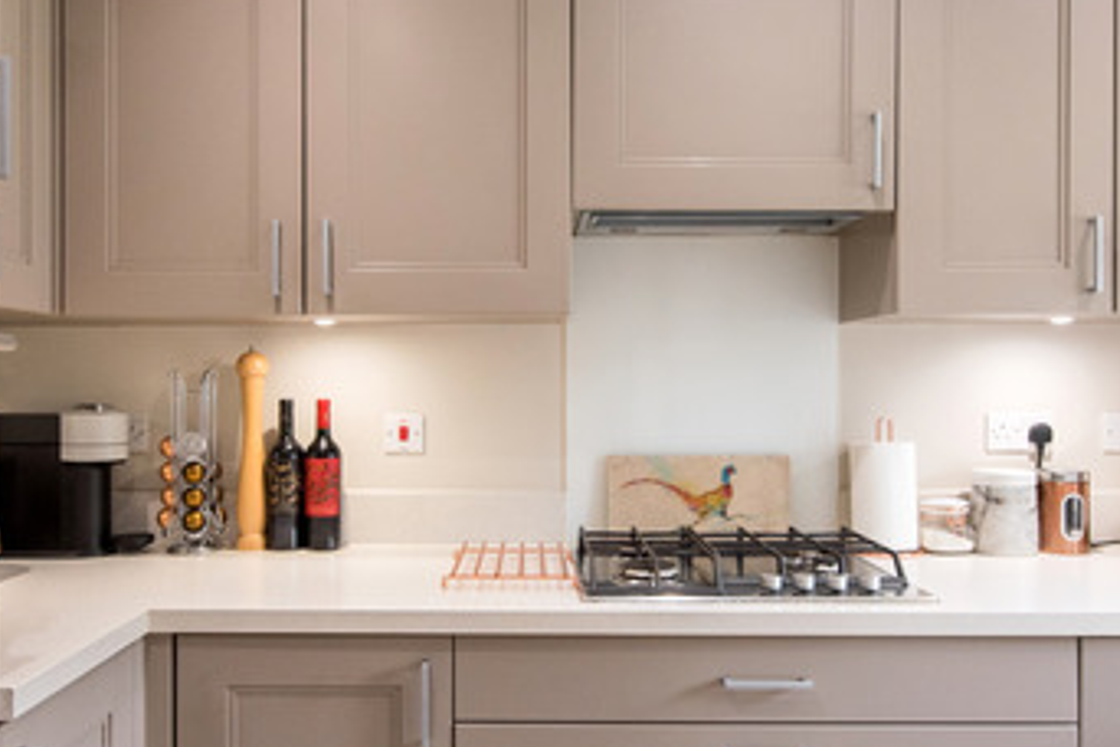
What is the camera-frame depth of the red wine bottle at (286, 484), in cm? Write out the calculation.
Opposite edges: (284, 399), (283, 550)
True size across the line of sight ≈ 33.0 cm
Size in pixels = sqrt((284 - 283)^2 + (550 - 399)^2) = 151 px
Focal length ≈ 1100 px
Distance = focal length * true size / size in pixels = 1100 * 33.0 / 151 = 240.4 cm
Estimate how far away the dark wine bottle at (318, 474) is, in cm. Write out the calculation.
Opposite edges: (321, 398), (321, 551)
True size across the line of sight ≈ 33.4 cm
Size in pixels = 551 - 398 = 153 px
Distance = focal length * true size / size in pixels = 1100 * 33.4 / 153 = 240.1 cm
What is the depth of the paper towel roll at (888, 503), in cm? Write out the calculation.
Opposite edges: (891, 440), (891, 550)
True size across the line of sight ≈ 23.6 cm
Size in pixels = 550 - 440 = 110 px
Distance = focal length * true size / size in pixels = 1100 * 23.6 / 110 = 236.0 cm
